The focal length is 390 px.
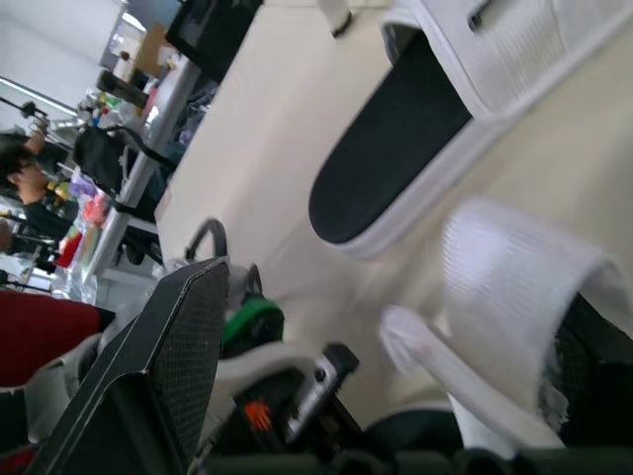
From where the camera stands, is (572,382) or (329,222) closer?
(572,382)

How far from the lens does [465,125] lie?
0.181 meters

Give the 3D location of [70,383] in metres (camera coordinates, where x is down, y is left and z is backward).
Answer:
(0.105, 0.183, -0.282)

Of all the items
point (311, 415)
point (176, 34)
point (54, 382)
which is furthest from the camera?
point (176, 34)

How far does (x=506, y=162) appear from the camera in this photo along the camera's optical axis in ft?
0.599

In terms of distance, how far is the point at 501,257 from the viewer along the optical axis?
0.078m

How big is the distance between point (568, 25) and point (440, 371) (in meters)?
0.151

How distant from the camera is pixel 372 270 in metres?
0.229

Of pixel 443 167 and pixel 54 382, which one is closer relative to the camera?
pixel 443 167

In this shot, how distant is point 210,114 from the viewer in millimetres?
667

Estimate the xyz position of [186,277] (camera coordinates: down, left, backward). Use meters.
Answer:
(0.008, 0.028, -0.081)

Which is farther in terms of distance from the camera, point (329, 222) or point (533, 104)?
point (329, 222)

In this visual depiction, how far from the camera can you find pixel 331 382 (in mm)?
141

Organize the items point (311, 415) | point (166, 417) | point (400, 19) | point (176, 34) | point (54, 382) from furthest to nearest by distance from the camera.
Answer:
point (176, 34) > point (54, 382) > point (400, 19) > point (311, 415) > point (166, 417)

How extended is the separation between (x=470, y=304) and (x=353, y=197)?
152mm

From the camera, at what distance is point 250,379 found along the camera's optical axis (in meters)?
0.157

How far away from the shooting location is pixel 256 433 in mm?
143

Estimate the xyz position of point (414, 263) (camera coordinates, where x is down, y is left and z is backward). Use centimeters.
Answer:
(1.2, -5.1, -20.5)

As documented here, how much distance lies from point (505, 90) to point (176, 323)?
16.1cm

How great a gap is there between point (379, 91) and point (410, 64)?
0.024 meters

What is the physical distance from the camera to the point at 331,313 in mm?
245

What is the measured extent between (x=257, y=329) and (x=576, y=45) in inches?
7.22

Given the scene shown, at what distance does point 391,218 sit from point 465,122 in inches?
2.32
